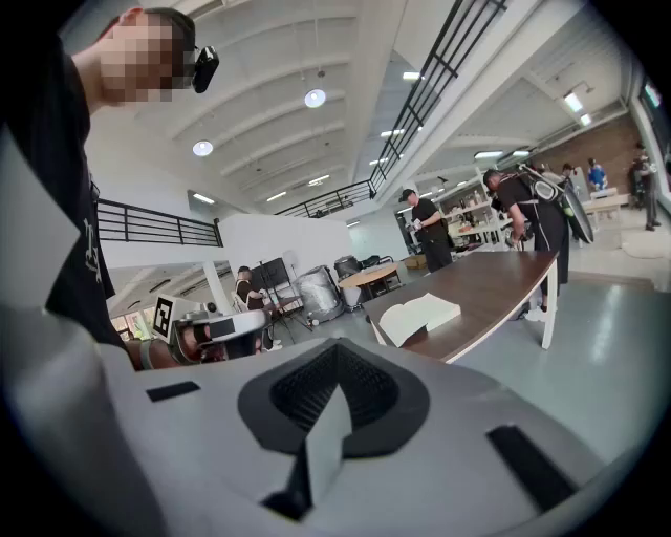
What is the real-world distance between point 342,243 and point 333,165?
5.594 metres

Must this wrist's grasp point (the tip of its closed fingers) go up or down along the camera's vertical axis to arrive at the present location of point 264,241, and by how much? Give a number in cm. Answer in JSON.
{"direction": "up", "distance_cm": 68.8}

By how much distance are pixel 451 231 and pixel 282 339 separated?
419.3 cm

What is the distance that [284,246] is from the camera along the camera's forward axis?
446.6cm

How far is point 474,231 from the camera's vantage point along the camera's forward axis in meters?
2.296

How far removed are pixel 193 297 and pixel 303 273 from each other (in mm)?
6889

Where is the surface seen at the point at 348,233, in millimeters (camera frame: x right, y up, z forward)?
(313, 854, 4499)

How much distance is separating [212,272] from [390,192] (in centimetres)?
586.3

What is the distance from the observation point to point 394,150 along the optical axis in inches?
141.79

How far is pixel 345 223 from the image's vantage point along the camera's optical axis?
4.493m

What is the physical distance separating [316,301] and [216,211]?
749.9cm

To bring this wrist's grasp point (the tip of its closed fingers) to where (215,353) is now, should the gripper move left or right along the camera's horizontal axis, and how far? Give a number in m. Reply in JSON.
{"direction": "left", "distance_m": 0.185}

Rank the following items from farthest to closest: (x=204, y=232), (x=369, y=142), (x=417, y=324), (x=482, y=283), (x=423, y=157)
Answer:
1. (x=369, y=142)
2. (x=204, y=232)
3. (x=423, y=157)
4. (x=482, y=283)
5. (x=417, y=324)

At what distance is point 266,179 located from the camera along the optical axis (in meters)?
6.871

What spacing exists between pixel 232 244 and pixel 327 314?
12.786ft

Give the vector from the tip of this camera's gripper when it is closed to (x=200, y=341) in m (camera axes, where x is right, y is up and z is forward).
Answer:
(-0.192, -0.062, 0.065)

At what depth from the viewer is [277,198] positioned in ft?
27.971

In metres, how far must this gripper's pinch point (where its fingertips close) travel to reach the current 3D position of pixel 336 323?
2.910

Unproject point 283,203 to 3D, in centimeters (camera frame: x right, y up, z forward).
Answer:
(-316.6, 343.5, 859.5)

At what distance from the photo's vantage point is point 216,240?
4.539 meters

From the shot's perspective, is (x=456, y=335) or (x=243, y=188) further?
(x=243, y=188)

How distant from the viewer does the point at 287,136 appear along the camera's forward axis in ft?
16.426

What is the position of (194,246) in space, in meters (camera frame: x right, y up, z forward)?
(-3.822, 0.420, 3.323)

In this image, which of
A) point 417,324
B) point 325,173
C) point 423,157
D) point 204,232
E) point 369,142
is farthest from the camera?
point 325,173

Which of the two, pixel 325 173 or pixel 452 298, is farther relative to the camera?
pixel 325 173

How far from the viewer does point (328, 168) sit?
7752 mm

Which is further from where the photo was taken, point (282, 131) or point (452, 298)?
point (282, 131)
